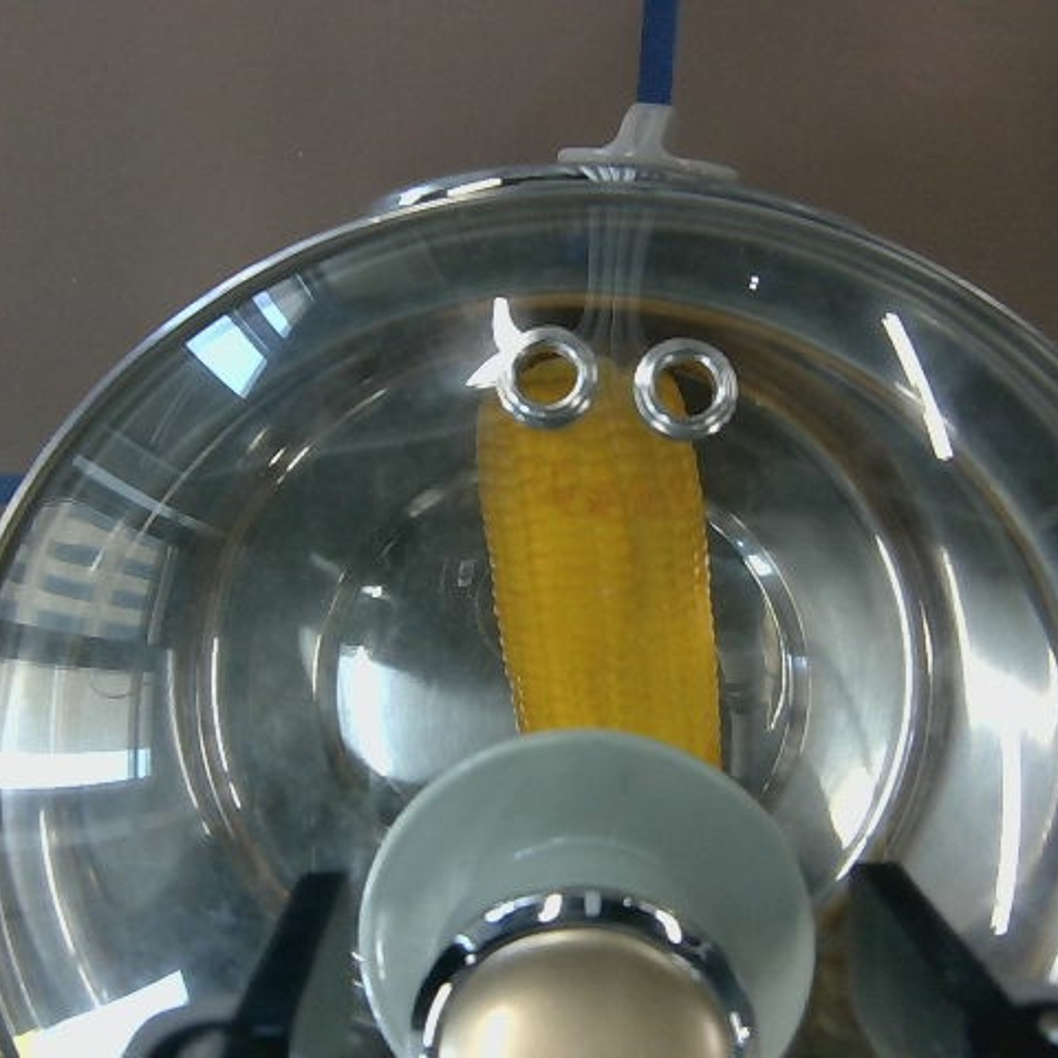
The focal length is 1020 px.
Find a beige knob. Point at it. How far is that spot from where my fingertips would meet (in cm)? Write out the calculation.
Where the fingertips would meet: at (595, 905), depth ≈ 16.0 cm
Beige knob: at (583, 995), depth ≈ 12.8 cm
Ahead = object depth - fingertip depth = 12.8 - 16.0 = -3.2 cm
Right of the fingertips ≈ -0.4 cm
Down from the fingertips ≈ 0.0 cm
Straight-line distance = sqrt(ahead^2 + right^2 + down^2) = sqrt((-3.2)^2 + (-0.4)^2 + 0.0^2) = 3.2 cm
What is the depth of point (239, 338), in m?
0.181
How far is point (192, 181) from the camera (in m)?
0.300
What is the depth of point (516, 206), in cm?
17.6
